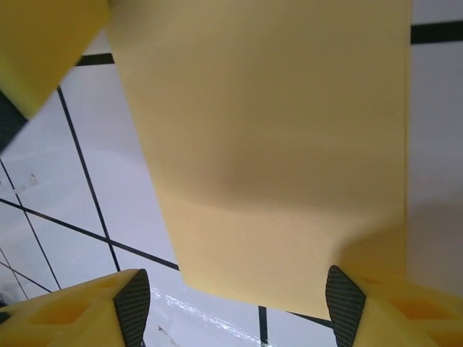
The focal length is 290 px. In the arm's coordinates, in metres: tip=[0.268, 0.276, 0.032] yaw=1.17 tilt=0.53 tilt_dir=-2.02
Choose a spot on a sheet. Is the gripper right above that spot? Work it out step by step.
Sheet: pixel (275, 144)
Going straight down, the gripper lands at: (265, 244)
Offset right in the picture ≈ 0.003 m
Offset up in the picture ≈ 0.041 m
Picture right, in the arm's axes = (cos(yaw), sin(yaw)) = (cos(1.17), sin(1.17)) = (0.390, 0.921)
Picture up, in the arm's axes = (-sin(yaw), cos(yaw)) = (-0.921, 0.390)
Move = offset right * picture right + offset up * picture up = 0.003 * (0.390, 0.921) + 0.041 * (-0.921, 0.390) = (-0.037, 0.019) m
Target = tip + move = (0.268, 0.276) + (-0.037, 0.019) = (0.231, 0.295) m
Distance to move = sqrt((-0.037)^2 + 0.019^2) = 0.042 m
Lined up (within 0.02 m)? 0.042 >= 0.02, so no
